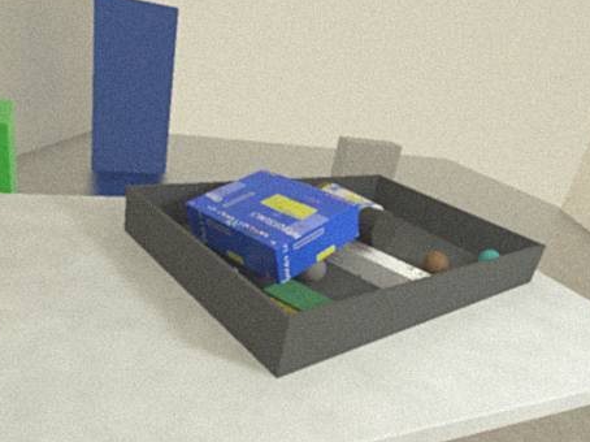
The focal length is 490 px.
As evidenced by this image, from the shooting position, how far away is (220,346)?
1.761 ft

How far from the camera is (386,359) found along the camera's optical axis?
57.4cm

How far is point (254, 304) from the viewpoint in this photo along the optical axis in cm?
52.1

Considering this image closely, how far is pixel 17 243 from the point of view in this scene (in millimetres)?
669

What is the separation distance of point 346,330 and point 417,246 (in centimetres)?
44.3

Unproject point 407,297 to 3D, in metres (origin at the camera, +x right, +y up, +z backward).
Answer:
(0.143, -0.097, -0.614)

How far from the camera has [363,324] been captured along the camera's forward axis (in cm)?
57.1

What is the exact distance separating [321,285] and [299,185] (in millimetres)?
161

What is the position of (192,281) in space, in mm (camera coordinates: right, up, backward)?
(-130, -78, -619)

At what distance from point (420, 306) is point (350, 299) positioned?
15.4 centimetres

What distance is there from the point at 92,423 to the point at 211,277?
22.0 centimetres

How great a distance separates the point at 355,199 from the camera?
2.961ft

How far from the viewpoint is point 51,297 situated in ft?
1.854

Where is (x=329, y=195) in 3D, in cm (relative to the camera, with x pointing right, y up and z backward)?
(5.1, 3.7, -72.7)

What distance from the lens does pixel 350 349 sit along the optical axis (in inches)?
22.61

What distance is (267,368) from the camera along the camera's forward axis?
51.4cm

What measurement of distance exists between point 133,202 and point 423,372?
0.476m
